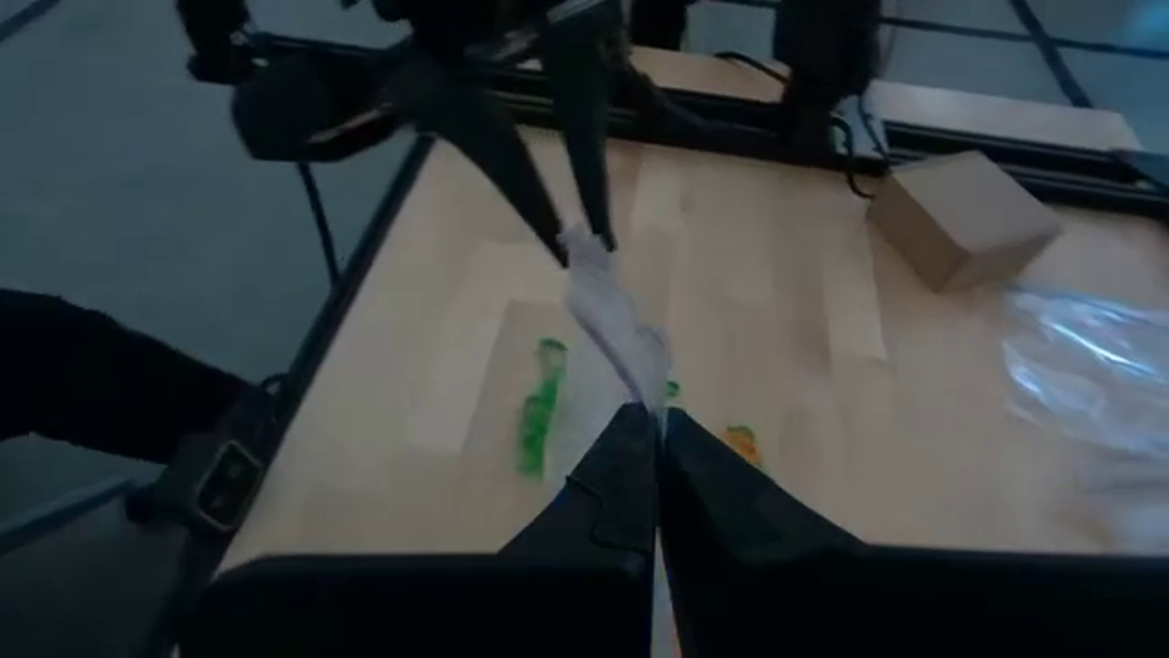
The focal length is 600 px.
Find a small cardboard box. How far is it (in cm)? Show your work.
Pixel: (963, 222)
Edge pixels: (908, 166), (1014, 272)
Span in the image = sqrt((1014 - 908)^2 + (272 - 166)^2) = 150 px
True span: about 12.7 cm
Distance from the camera = focal length * true span / span in the image = 600 * 12.7 / 150 = 50.8 cm
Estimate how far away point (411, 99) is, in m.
0.203
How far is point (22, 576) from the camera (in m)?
0.953
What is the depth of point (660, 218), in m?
0.542
